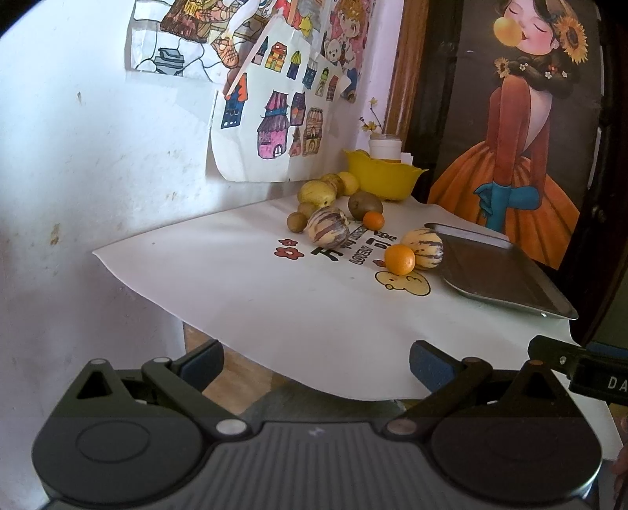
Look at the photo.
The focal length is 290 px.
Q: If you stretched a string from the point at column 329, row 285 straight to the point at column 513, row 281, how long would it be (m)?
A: 0.299
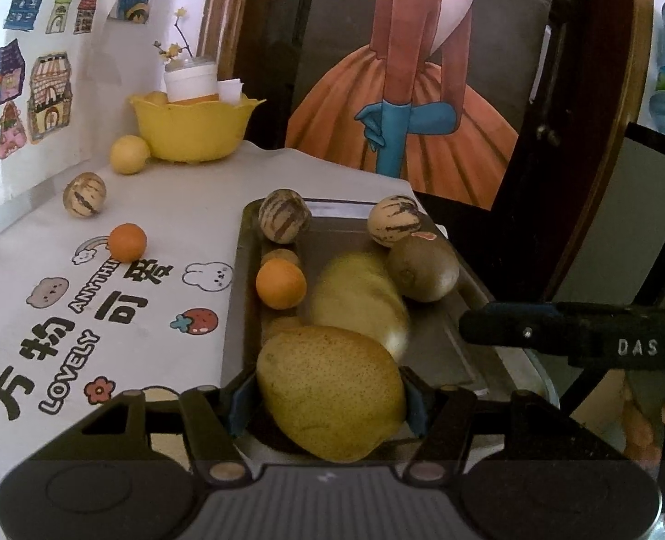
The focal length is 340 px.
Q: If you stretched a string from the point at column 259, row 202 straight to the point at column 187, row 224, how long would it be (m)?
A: 0.083
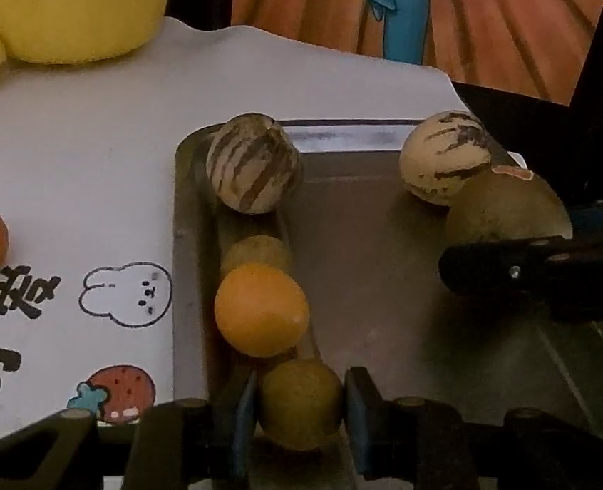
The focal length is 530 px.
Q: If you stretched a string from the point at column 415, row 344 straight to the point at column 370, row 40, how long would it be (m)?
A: 0.671
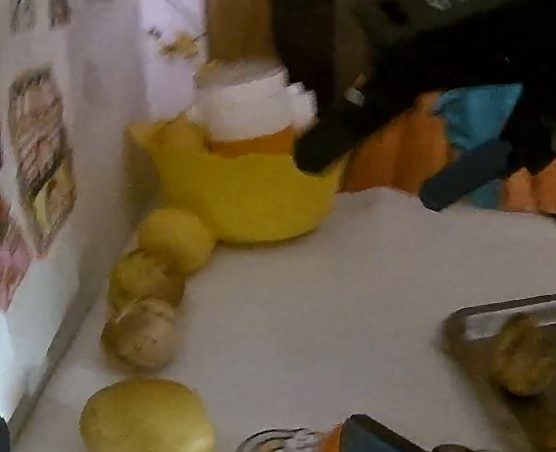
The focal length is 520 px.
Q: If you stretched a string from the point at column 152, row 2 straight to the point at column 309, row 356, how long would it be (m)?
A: 0.393
